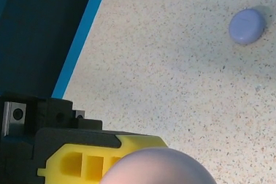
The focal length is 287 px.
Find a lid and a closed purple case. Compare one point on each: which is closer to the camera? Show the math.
Lid: pixel (162, 176), depth ≈ 11.3 cm
Closed purple case: pixel (247, 26), depth ≈ 38.4 cm
Comparison: 11.3 < 38.4
Answer: lid
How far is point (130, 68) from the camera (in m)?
0.555
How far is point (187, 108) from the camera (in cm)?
44.3
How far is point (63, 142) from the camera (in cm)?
14.3
